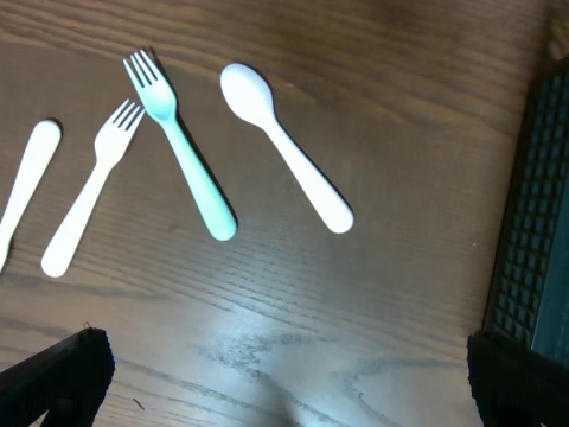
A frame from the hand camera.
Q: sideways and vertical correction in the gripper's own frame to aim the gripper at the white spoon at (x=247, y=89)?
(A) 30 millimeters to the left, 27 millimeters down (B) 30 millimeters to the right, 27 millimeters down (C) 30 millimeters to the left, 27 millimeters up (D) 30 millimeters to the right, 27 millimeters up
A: C
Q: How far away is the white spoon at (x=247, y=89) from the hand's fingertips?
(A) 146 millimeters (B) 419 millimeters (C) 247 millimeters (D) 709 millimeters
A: C
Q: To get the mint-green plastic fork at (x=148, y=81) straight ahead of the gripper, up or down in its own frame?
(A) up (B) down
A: A
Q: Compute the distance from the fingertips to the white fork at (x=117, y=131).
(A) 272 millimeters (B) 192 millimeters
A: A
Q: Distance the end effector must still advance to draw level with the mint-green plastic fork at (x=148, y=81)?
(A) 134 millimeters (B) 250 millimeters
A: B
